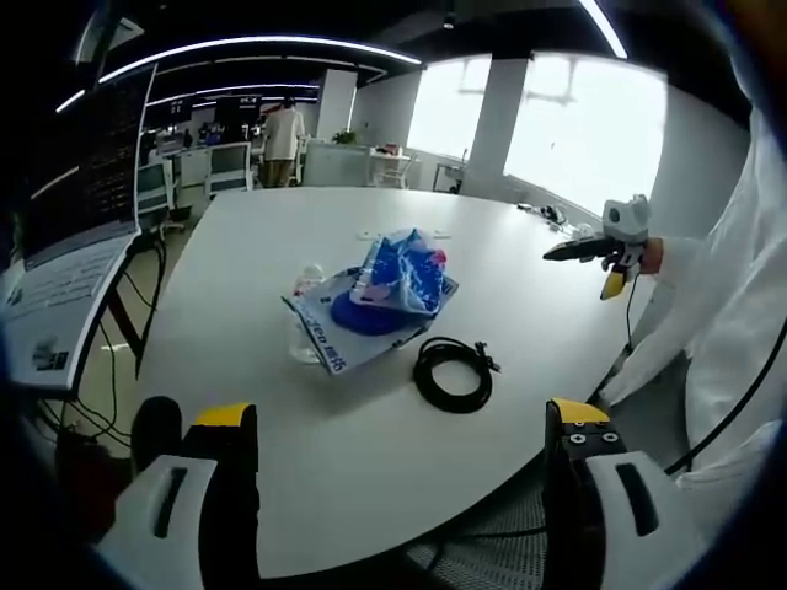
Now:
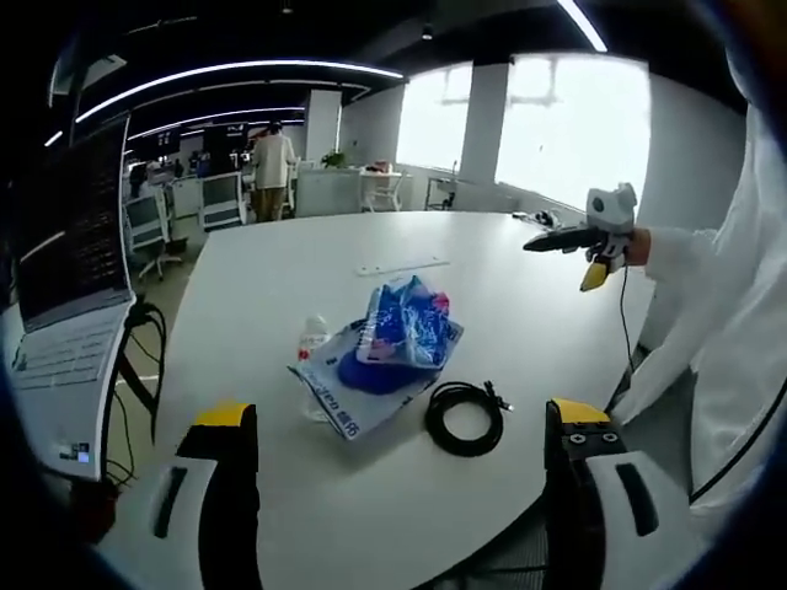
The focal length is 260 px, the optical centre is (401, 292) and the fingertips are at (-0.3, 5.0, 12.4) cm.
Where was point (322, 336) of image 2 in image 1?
[318, 280]
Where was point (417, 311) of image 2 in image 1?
[414, 264]
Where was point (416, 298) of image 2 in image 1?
[414, 251]
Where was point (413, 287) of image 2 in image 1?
[412, 241]
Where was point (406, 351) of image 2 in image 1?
[400, 292]
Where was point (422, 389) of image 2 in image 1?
[412, 334]
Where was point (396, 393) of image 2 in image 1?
[386, 336]
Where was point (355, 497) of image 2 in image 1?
[341, 440]
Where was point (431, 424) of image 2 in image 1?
[418, 378]
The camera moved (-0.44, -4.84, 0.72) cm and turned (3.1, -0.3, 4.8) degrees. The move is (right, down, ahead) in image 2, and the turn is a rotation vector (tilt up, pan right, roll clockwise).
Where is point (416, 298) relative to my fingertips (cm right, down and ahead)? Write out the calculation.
In image 1: (414, 251)
Lens distortion: small
Corrected for the turn = (414, 251) rotated by (-3.1, 0.3, -4.8) degrees = (412, 264)
Disparity in y = 264 − 298 = -34 px
Pixels from centre = 264 − 292 = -28 px
Depth = (focal length × move down − pixels from centre × move ahead) ÷ disparity = (260 × (-4.84) − (-28) × 0.72) ÷ (-34) = (-1258.4 − (-20.16)) ÷ (-34) = -1238.24 ÷ (-34) = 36.4 cm
Right of the camera = (x − centre x) × depth ÷ focal length = (416 − 401) × 36.4 ÷ 260 = 2.1 cm
Down from the camera = (y − centre y) × depth ÷ focal length = (298 − 292) × 36.4 ÷ 260 = 0.8 cm
From the fingertips = (right, down, depth) − fingertips = (2.1, 0.8, 36.4) − (-0.3, 5.0, 12.4) = (2.4, -4.2, 24.0) cm
Between the fingers? no
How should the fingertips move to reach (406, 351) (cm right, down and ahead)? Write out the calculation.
In image 1: (400, 292)
Lens distortion: small
Corrected for the turn = (400, 292) rotated by (-3.1, 0.3, -4.8) degrees = (402, 306)
Disparity in y = 306 − 351 = -45 px
Pixels from centre = 306 − 292 = 14 px
Depth = (focal length × move down − pixels from centre × move ahead) ÷ disparity = (260 × (-4.84) − 14 × 0.72) ÷ (-45) = (-1258.4 − 10.08) ÷ (-45) = -1268.48 ÷ (-45) = 28.2 cm
Right of the camera ≈ 0.6 cm
Down from the camera ≈ 6.6 cm
From the fingertips = (right, down, depth) − fingertips = (0.6, 6.6, 28.2) − (-0.3, 5.0, 12.4) = (0.9, 1.6, 15.8) cm
Between the fingers? no
